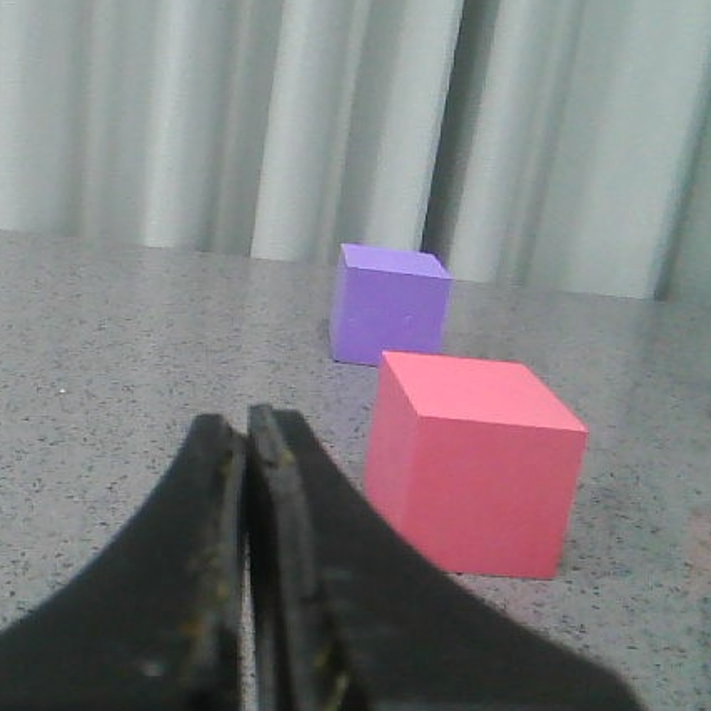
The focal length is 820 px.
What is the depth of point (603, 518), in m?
0.35
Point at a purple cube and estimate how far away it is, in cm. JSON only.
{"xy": [393, 292], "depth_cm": 47.8}
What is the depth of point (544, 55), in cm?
69.5
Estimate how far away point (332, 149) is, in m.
0.73
